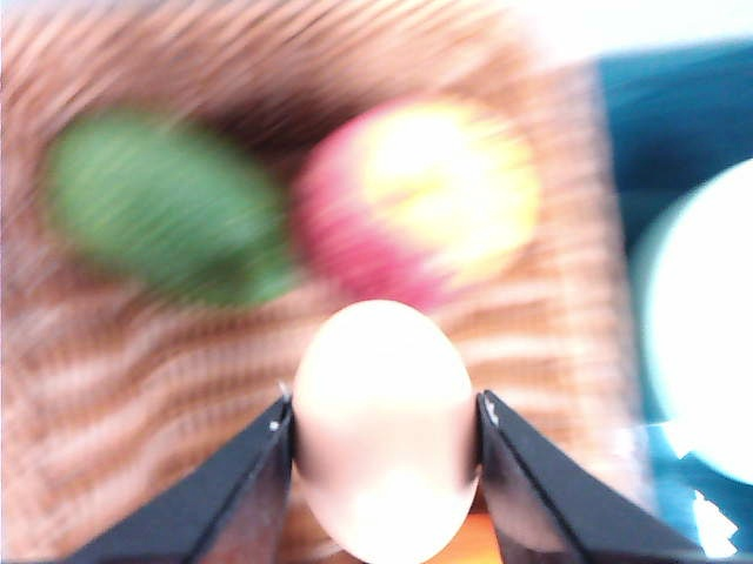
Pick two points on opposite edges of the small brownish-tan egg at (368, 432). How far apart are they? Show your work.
Physical size ~ 3.8 cm
Edge pixels: (297, 436), (474, 428)
Size in the image = sqrt((474 - 297)**2 + (436 - 428)**2) = 177 px
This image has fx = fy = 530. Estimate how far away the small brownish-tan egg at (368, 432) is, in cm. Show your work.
Depth = focal length * physical size / size in the image = 530 * 3.8 / 177 = 11.4 cm
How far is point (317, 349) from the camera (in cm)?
11.9
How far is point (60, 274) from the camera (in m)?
0.175
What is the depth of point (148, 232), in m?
0.157
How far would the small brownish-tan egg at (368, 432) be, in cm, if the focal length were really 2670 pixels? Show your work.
Depth = focal length * physical size / size in the image = 2670 * 3.8 / 177 = 57.3 cm
